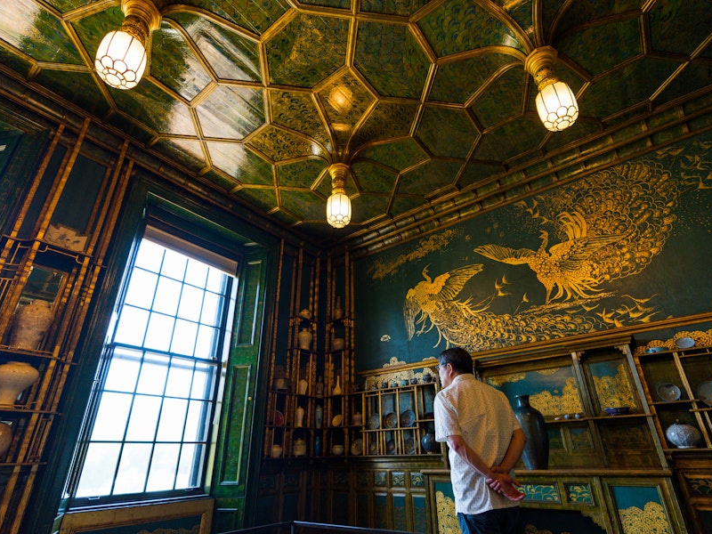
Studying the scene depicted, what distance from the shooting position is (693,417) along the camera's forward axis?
354cm

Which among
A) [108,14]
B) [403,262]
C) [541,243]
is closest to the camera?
[108,14]

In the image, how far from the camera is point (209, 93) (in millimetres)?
4216

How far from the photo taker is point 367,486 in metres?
5.25

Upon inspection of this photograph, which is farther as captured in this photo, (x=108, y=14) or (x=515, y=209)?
(x=515, y=209)

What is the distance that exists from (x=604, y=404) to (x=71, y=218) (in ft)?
18.9

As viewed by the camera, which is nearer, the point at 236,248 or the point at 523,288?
the point at 523,288

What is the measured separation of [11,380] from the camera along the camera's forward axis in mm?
3290

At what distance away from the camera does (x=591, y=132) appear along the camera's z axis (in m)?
4.81

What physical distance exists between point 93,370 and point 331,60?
378 cm

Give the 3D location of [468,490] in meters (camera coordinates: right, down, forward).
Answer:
(0.58, 1.14, 2.02)

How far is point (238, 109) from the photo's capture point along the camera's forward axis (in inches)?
174

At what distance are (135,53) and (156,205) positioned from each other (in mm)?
2906

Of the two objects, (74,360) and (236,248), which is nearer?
(74,360)

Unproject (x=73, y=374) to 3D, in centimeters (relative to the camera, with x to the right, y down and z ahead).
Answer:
(-262, 100, 379)

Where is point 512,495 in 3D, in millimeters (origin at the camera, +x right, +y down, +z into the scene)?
(761, 1109, 1917)

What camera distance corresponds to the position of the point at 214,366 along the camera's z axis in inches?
220

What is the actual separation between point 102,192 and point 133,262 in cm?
83

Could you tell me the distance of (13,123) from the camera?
402cm

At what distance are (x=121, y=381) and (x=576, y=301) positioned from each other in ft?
17.1

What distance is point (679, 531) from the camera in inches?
118

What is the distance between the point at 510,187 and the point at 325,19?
326cm

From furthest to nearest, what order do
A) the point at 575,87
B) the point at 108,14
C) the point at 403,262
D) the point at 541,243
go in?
the point at 403,262 > the point at 541,243 > the point at 575,87 > the point at 108,14
